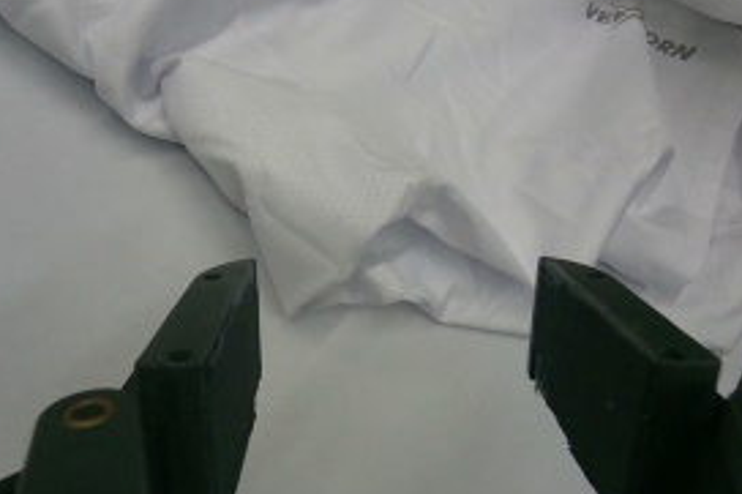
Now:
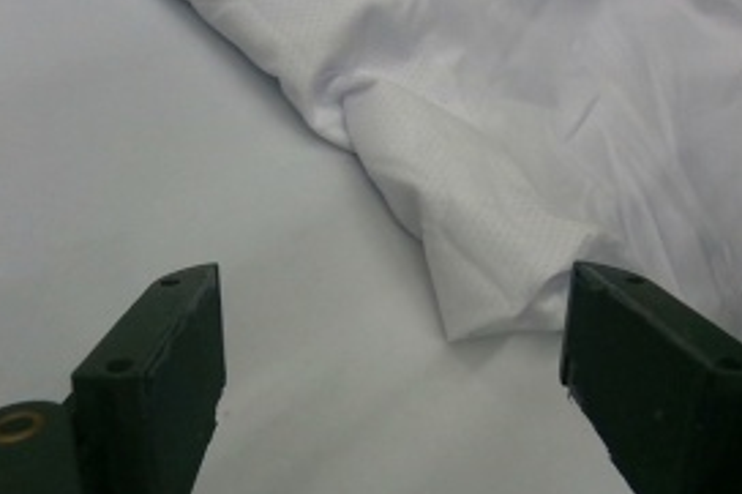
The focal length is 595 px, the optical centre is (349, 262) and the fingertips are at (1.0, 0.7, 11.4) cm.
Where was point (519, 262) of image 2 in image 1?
[341, 224]
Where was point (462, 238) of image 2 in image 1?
[282, 209]
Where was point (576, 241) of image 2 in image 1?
[399, 192]
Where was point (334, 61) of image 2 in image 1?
[148, 50]
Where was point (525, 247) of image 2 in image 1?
[346, 207]
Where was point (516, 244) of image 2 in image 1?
[337, 206]
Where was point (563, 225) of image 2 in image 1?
[385, 177]
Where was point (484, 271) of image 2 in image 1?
[307, 239]
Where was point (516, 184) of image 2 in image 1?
[338, 142]
